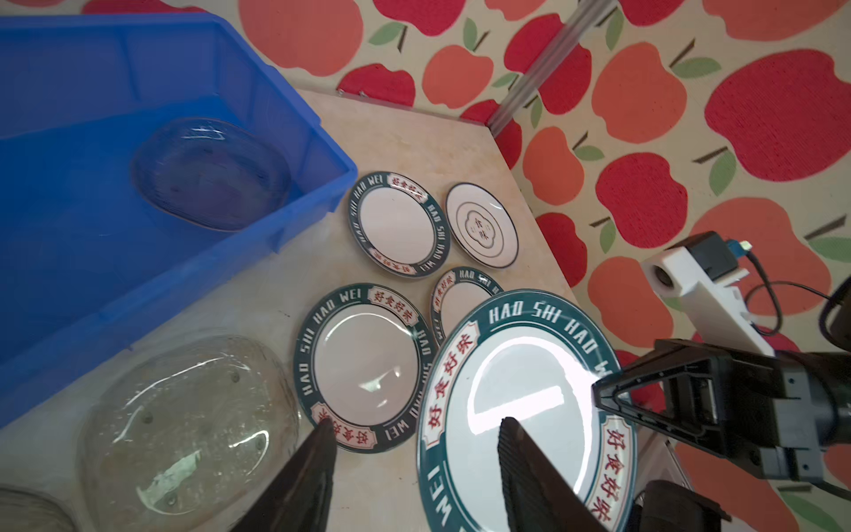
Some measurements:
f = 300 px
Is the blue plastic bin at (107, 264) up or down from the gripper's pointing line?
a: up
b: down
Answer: b
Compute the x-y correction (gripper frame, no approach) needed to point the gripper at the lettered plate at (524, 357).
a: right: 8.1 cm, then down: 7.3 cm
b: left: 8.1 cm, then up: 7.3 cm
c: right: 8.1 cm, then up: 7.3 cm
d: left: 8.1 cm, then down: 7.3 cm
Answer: a
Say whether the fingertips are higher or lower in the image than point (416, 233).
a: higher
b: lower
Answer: b
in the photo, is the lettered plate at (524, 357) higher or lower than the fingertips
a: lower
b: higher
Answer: b
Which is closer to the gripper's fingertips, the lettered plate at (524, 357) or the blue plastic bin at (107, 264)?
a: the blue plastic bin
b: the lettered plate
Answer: b
